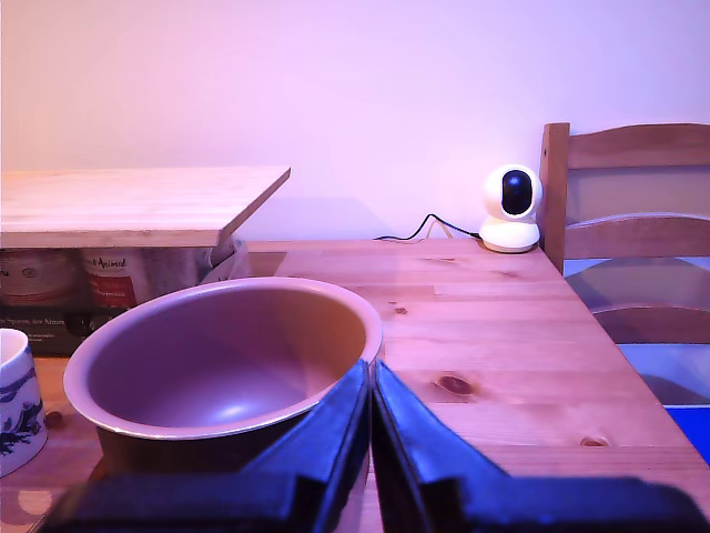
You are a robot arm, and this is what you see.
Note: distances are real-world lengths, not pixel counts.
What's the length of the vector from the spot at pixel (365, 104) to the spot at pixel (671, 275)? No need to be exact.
roughly 58cm
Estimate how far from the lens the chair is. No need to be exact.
Looks like 81cm.
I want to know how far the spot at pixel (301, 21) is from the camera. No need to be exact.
Roughly 75cm.
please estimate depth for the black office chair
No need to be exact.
This image doesn't seem to have a black office chair in it.
